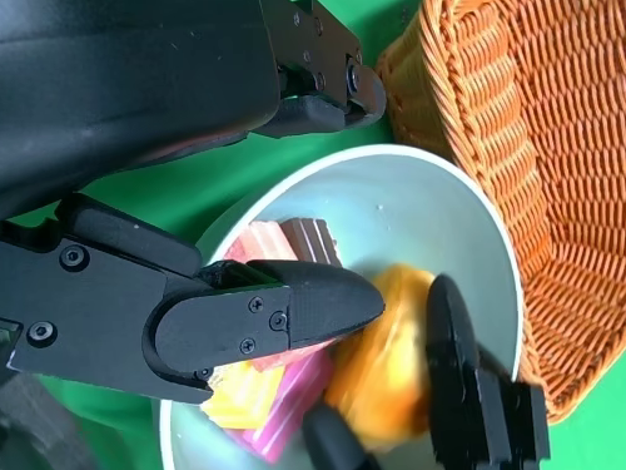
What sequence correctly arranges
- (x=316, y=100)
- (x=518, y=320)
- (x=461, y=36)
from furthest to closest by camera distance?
(x=461, y=36) → (x=518, y=320) → (x=316, y=100)

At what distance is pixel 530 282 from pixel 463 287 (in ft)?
0.516

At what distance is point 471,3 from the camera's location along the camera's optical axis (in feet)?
1.065

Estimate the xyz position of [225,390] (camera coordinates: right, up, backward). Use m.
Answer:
(-0.040, -0.070, -0.219)

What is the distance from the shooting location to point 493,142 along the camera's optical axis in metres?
0.369

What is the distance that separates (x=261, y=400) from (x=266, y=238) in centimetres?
7.7

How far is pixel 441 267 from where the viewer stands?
0.945 feet

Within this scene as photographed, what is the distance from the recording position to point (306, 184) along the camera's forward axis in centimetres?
23.5

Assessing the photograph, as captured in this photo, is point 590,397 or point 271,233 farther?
point 590,397

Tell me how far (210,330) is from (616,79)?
14.09 inches

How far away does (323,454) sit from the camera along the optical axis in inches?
9.65

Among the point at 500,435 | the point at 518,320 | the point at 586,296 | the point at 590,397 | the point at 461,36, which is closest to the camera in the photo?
the point at 500,435

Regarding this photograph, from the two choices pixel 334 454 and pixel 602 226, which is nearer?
pixel 334 454

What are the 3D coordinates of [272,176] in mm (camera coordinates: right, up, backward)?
(-24, 33, -282)

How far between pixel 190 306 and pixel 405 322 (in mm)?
168

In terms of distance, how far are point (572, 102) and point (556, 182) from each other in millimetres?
65

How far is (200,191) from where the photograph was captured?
0.260 m

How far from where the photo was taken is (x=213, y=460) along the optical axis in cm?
22.8

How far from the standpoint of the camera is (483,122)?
1.185ft

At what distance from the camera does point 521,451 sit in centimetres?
23.1

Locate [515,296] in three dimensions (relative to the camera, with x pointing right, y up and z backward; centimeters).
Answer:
(10.8, -3.3, -26.6)
